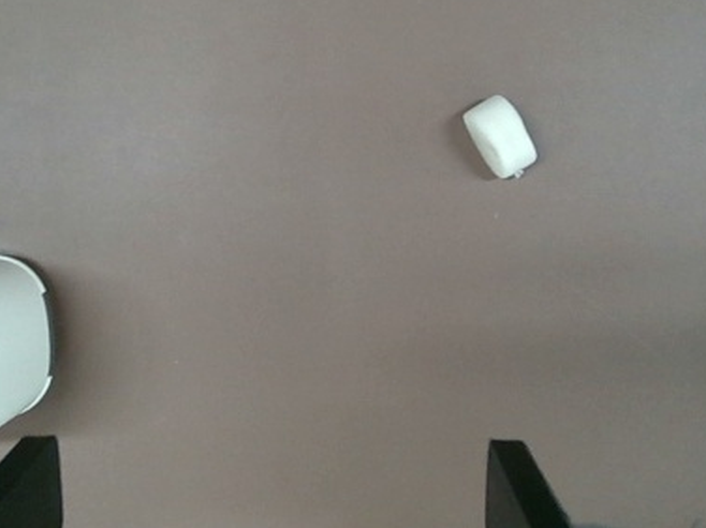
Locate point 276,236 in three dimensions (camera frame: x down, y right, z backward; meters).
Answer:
(-0.023, -0.065, -0.607)

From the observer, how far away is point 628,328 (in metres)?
0.626

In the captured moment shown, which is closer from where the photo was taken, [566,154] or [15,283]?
[15,283]

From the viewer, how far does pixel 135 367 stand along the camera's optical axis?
0.614m

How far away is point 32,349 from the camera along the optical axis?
0.567 metres

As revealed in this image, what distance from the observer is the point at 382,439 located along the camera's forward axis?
627mm

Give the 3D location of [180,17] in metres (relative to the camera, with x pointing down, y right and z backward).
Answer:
(-0.205, -0.144, -0.585)

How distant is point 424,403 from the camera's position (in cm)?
62.6

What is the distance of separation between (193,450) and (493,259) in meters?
0.300

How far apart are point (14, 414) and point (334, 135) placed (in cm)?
33.7

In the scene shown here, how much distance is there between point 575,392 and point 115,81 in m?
0.467

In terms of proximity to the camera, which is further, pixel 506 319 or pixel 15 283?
pixel 506 319

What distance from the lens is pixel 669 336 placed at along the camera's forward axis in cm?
62.8

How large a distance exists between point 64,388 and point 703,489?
0.549 metres

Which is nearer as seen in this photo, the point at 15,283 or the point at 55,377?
the point at 15,283

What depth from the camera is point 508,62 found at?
1.966ft

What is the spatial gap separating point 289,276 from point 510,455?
0.475 metres

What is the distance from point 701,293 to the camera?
0.625 meters

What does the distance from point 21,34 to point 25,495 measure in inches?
21.66

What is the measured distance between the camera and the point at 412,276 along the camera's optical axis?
61.5cm

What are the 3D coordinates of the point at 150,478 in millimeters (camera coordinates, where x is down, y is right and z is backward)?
(182, -173, -624)
